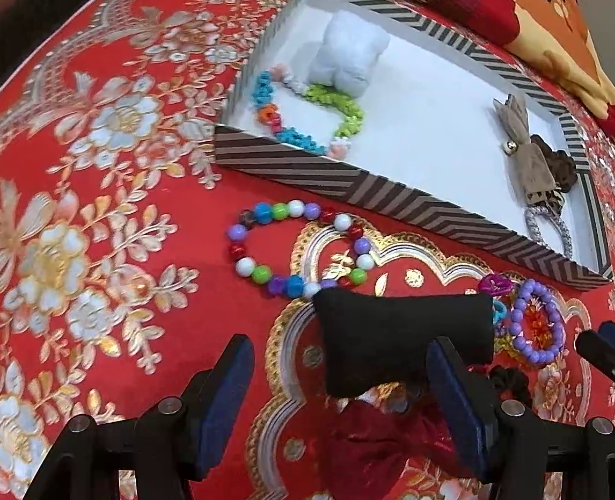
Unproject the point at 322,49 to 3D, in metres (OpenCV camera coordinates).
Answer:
(0.007, -0.134, 0.192)

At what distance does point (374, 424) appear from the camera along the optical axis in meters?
0.137

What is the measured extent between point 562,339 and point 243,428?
22.7cm

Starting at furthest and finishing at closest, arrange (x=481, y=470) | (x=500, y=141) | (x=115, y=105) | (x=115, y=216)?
(x=500, y=141), (x=115, y=105), (x=115, y=216), (x=481, y=470)

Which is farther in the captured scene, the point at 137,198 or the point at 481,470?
the point at 137,198

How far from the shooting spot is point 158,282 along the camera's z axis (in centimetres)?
15.9

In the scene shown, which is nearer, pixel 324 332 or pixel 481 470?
pixel 481 470

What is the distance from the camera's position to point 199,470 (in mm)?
62

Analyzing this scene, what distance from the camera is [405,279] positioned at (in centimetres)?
19.0

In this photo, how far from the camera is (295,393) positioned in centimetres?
15.5

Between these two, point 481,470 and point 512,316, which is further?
point 512,316

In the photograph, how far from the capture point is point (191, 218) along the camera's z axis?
17.4 centimetres

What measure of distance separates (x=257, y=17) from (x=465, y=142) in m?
0.219

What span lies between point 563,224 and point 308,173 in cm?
23.9

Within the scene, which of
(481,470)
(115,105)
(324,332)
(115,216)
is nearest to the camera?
(481,470)

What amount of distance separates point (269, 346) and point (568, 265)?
21.7cm

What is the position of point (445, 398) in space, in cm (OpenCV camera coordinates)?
(4.2, 4.6, 8.8)

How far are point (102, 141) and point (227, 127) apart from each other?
0.098 meters

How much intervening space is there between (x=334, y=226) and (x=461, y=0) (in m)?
0.382

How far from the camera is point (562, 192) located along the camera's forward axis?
262mm

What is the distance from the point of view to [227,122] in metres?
0.175

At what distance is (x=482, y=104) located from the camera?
27.5 cm

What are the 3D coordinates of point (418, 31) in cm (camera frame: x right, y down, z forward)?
(10.6, -22.5, 27.0)
